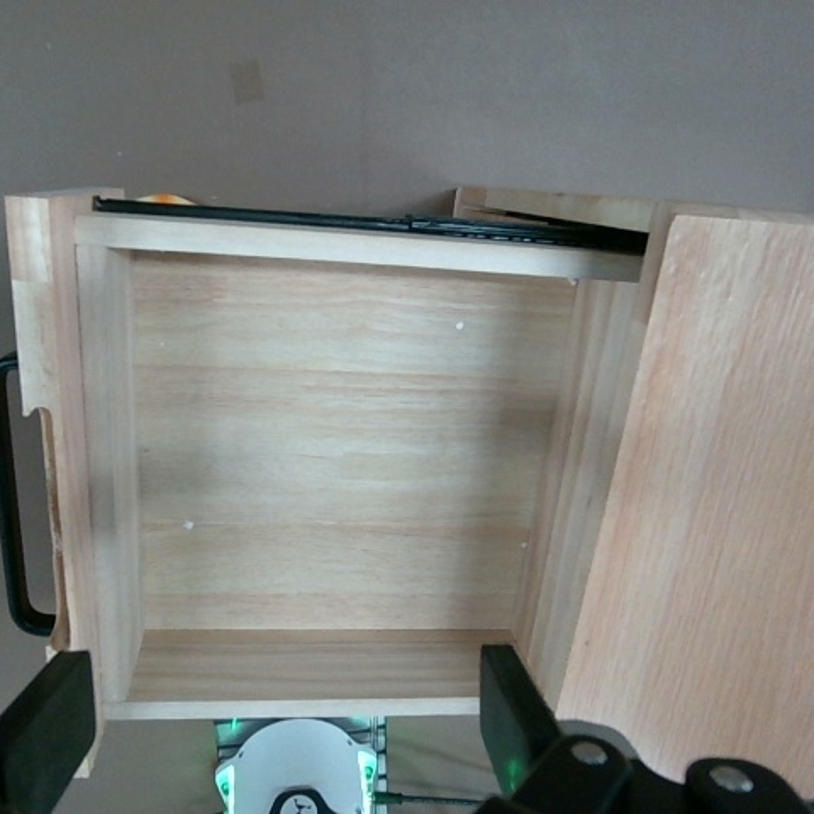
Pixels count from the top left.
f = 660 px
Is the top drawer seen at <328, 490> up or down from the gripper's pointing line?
down
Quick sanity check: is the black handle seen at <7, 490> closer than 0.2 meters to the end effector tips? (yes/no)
no
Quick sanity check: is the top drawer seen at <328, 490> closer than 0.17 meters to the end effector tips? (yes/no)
no
